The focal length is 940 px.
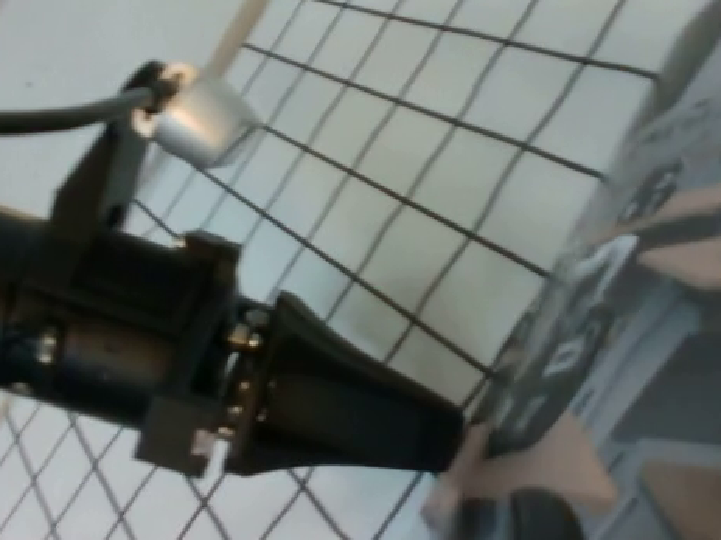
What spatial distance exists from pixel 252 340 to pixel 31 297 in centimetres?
6.6

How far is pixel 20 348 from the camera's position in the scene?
10.80 inches

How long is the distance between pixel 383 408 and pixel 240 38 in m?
0.395

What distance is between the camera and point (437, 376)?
35.2 centimetres

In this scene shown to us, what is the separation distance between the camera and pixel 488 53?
1.376 ft

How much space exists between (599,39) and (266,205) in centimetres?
19.8

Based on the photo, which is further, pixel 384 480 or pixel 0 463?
pixel 0 463

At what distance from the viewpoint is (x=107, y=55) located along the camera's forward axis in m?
0.766

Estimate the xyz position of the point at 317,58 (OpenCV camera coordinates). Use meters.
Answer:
(-0.024, -0.118, 0.531)

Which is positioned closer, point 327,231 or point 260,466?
point 260,466

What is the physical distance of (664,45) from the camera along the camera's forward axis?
346 millimetres

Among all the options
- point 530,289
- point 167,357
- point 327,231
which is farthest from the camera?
point 327,231

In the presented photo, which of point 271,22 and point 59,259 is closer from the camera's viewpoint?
point 59,259

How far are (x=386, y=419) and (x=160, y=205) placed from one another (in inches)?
12.44

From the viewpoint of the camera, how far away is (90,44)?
0.810 m

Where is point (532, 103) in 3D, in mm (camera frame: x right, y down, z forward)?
(69, -67, 380)

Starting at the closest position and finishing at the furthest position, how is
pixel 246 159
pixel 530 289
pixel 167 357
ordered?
pixel 167 357
pixel 530 289
pixel 246 159

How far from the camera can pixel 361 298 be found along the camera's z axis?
40.4cm

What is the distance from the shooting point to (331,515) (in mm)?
361

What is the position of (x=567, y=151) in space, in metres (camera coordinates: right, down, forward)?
(0.077, -0.044, 0.351)

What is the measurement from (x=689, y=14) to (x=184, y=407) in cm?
23.0

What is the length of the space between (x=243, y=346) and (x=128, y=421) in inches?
1.61

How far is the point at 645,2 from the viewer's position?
0.357 metres
